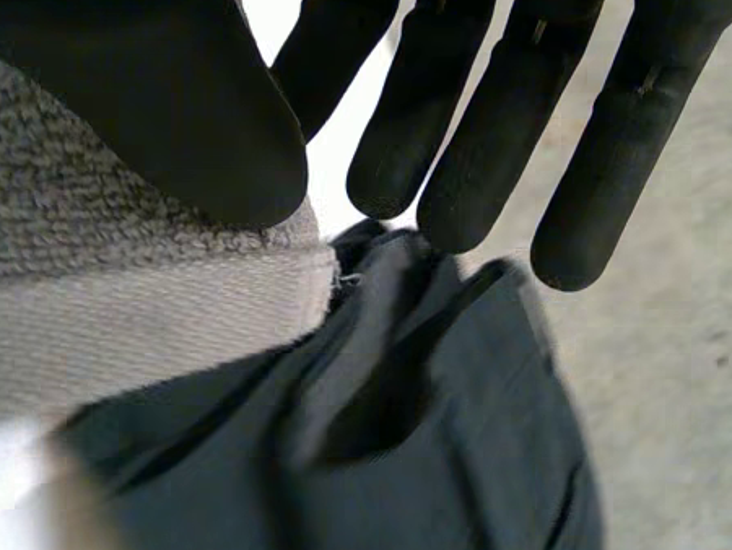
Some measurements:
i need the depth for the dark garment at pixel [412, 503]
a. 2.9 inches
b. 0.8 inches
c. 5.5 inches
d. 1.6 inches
c. 5.5 inches
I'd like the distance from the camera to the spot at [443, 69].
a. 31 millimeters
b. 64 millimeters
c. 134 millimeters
c. 134 millimeters
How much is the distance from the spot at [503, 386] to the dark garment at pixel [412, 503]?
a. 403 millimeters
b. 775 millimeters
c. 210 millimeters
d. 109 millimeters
d. 109 millimeters
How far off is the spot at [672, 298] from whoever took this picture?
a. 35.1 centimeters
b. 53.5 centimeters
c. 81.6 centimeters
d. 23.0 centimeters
b. 53.5 centimeters
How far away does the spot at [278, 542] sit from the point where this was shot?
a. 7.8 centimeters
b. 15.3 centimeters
b. 15.3 centimeters
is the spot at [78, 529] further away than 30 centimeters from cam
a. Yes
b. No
b. No
